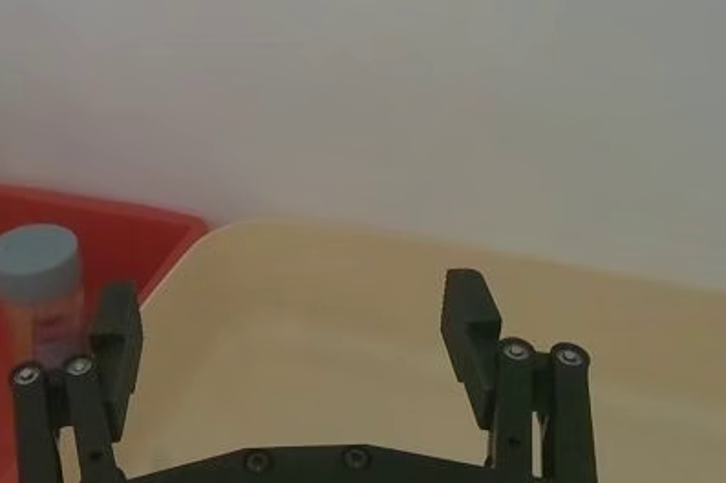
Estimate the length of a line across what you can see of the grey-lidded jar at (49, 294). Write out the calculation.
Actual size ≈ 4.3 cm
Edge pixels: (0, 302), (81, 289)
Apparent size = √((81 - 0)² + (302 - 289)²) = 82 px
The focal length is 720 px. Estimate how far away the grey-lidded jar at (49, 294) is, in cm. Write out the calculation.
Distance from the camera = focal length × actual size / apparent size = 720 × 4.3 / 82 = 37.8 cm
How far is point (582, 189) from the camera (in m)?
0.380
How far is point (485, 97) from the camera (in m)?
0.378
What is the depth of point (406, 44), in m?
0.381
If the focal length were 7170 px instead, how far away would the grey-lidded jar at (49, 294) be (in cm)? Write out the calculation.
Distance from the camera = focal length × actual size / apparent size = 7170 × 4.3 / 82 = 376.0 cm
